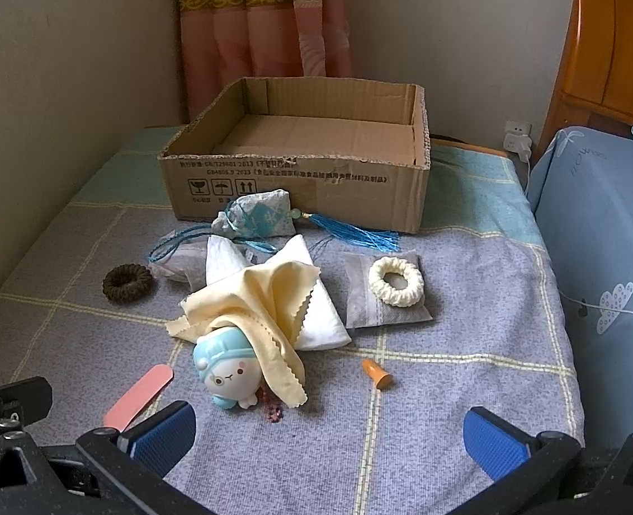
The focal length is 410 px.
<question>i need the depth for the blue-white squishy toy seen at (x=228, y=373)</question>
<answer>about 24.7 centimeters</answer>
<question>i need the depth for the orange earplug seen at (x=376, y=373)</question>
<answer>about 27.4 centimeters</answer>
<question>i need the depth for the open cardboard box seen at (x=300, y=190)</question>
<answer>about 37.9 centimeters</answer>
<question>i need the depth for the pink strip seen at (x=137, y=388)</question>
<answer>about 27.7 centimeters</answer>
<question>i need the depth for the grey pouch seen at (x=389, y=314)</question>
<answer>about 30.9 centimeters</answer>
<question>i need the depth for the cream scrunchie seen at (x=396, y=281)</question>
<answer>about 32.9 centimeters</answer>
